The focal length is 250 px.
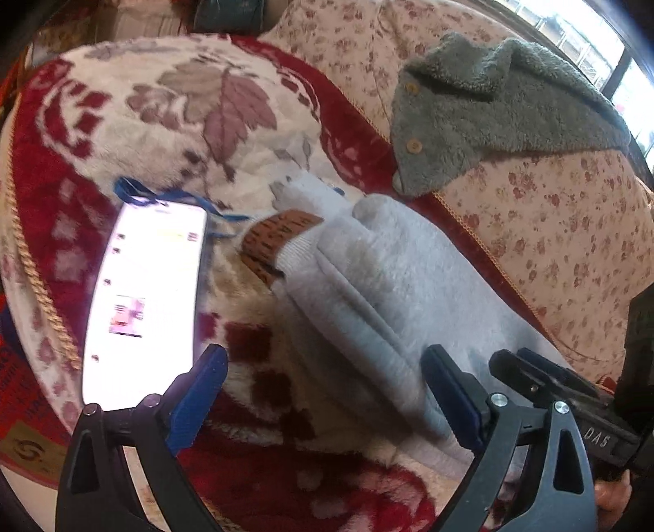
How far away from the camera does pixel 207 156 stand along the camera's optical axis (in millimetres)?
201

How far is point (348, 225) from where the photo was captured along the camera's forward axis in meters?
0.125

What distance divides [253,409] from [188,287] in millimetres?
86

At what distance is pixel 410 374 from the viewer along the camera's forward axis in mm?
101

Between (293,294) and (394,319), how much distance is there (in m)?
0.051

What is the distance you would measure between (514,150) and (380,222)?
0.418m

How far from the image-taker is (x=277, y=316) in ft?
0.548

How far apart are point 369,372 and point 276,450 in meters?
0.075

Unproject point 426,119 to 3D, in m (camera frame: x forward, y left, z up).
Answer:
(0.354, -0.178, 0.272)

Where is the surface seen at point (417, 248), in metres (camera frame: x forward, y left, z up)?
(0.142, -0.055, 0.015)

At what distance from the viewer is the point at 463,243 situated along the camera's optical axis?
0.391m

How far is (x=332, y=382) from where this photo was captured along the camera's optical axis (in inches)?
5.53

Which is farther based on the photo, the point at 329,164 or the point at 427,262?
the point at 329,164

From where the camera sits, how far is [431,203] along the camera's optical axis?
38.9 cm

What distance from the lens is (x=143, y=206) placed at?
0.149 meters

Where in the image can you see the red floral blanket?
(134,102)

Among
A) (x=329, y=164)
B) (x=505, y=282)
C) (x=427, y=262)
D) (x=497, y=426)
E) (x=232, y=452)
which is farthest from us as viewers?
(x=505, y=282)

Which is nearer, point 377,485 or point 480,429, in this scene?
point 480,429
